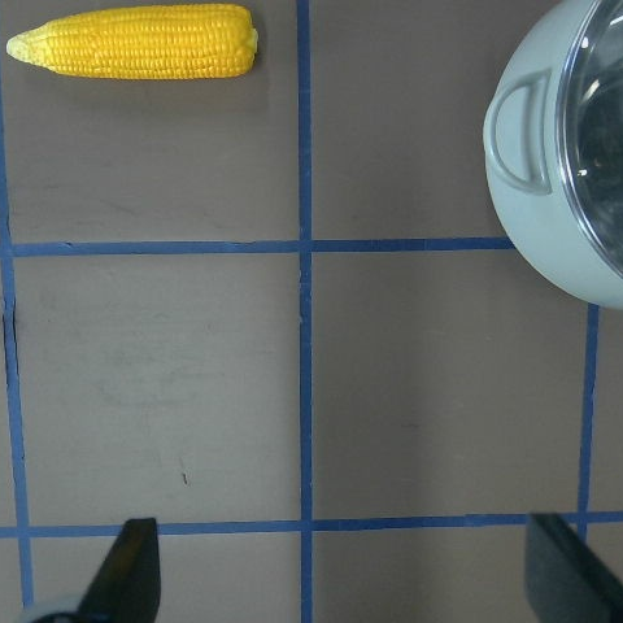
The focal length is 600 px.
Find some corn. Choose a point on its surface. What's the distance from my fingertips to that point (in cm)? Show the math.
Where the fingertips would meet: pixel (336, 529), depth ≈ 16.0 cm
Corn: pixel (138, 43), depth ≈ 42.3 cm
Ahead = object depth - fingertip depth = 42.3 - 16.0 = 26.3 cm
Right of the fingertips ≈ -12.1 cm
Down from the fingertips ≈ -24.7 cm
Straight-line distance = sqrt(ahead^2 + right^2 + down^2) = sqrt(26.3^2 + (-12.1)^2 + (-24.7)^2) = 38.1 cm
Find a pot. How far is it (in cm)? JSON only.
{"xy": [545, 219], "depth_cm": 38.6}
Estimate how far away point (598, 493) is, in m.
0.515
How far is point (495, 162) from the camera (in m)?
0.370
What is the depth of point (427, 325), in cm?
49.4
